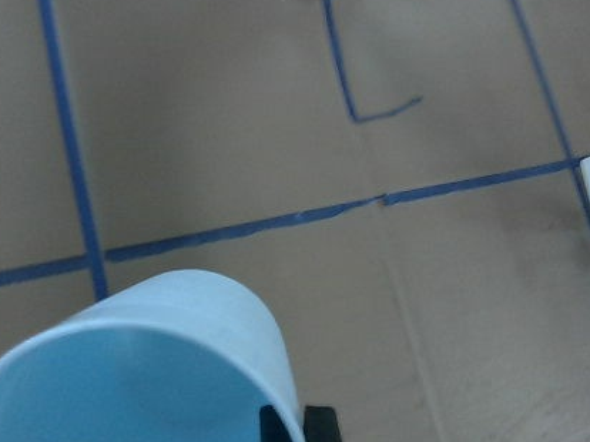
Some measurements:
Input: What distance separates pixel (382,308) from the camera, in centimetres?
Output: About 55.0 centimetres.
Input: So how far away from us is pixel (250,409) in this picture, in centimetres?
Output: About 21.4 centimetres.
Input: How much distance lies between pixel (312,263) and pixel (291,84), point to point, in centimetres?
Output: About 15.9 centimetres.
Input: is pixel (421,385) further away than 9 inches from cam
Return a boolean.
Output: True
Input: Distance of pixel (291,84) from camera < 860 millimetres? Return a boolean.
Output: True
